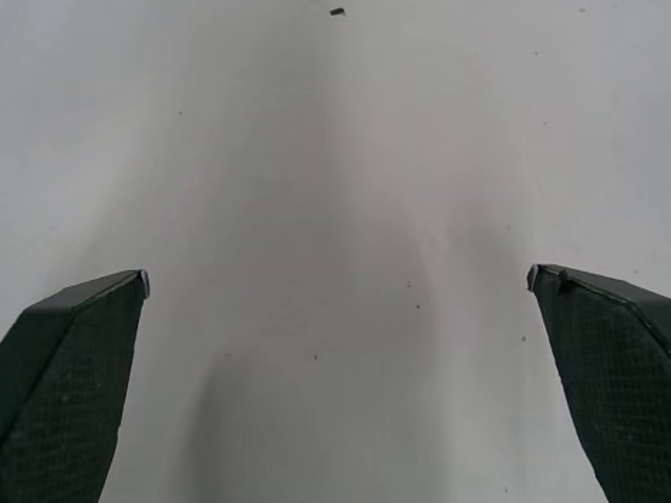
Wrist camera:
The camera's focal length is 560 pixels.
Which one is closer to the lens, the surface at (283, 381) or the surface at (538, 188), in this image? Reply in plain English.
Answer:
The surface at (283, 381), I think.
The surface at (508, 444) or the surface at (425, 232): which one is farther away from the camera? Reply in plain English.
Answer:
The surface at (425, 232) is farther.
Has the surface at (661, 476) got more than 100 mm of space between it and the camera?
Answer:
Nope.
